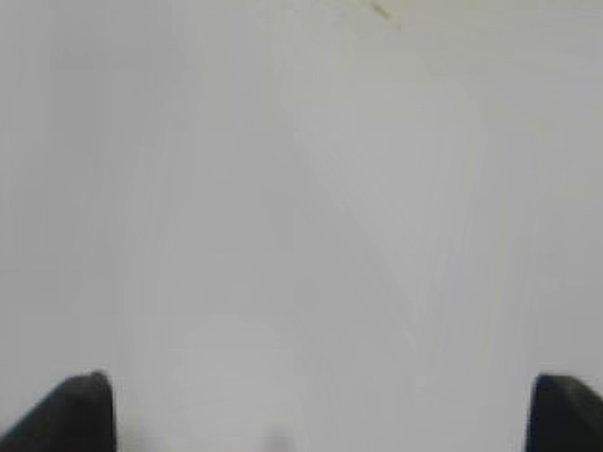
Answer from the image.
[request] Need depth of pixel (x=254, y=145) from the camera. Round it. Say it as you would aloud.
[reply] thirty-four centimetres
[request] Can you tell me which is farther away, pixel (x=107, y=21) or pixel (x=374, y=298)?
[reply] pixel (x=107, y=21)
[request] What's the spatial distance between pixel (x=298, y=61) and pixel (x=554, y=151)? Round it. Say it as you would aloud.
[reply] ten centimetres
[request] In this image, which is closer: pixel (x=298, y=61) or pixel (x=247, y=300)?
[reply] pixel (x=247, y=300)
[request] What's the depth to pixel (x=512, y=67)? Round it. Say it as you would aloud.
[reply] thirty-four centimetres
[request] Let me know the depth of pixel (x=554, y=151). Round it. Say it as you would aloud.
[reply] thirty-two centimetres
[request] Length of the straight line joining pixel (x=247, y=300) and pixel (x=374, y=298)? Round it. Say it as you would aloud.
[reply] four centimetres
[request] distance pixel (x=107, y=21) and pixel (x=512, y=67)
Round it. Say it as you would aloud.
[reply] sixteen centimetres
